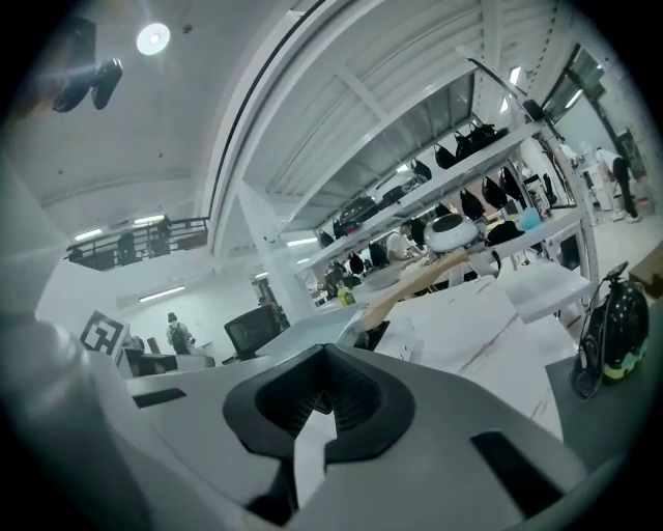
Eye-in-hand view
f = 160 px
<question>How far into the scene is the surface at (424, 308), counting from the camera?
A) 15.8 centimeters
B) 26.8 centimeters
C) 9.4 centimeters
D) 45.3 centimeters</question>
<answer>D)</answer>
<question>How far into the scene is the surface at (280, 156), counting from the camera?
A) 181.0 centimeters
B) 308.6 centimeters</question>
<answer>A)</answer>
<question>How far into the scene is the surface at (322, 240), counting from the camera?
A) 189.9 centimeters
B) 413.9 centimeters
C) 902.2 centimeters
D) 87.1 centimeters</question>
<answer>A)</answer>
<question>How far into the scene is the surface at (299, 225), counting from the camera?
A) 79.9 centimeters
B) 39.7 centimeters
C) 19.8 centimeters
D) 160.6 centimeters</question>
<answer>D)</answer>
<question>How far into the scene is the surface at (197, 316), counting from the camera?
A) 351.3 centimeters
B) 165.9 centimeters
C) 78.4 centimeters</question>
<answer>A)</answer>
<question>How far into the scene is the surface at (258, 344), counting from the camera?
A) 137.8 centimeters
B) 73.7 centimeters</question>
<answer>A)</answer>
